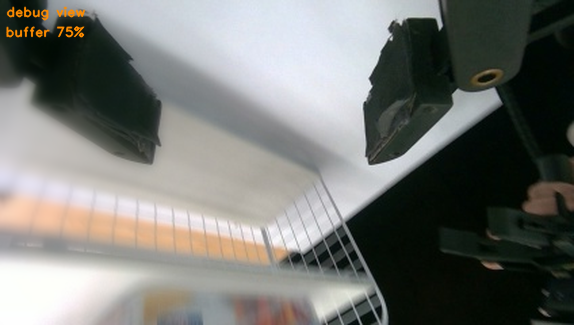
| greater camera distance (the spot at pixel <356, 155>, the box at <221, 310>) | spot at pixel <356, 155> |
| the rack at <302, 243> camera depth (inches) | 25.6 |
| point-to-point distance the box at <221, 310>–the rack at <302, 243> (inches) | 17.6 |
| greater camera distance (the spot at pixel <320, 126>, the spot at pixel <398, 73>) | spot at pixel <320, 126> |
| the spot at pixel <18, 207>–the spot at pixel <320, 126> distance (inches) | 15.7 |
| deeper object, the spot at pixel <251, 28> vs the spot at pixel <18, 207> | spot at pixel <18, 207> |
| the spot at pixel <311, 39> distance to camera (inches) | 12.9 |
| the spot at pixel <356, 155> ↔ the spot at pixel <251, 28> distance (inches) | 11.0 |
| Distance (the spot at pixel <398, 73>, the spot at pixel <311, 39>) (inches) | 10.9 |
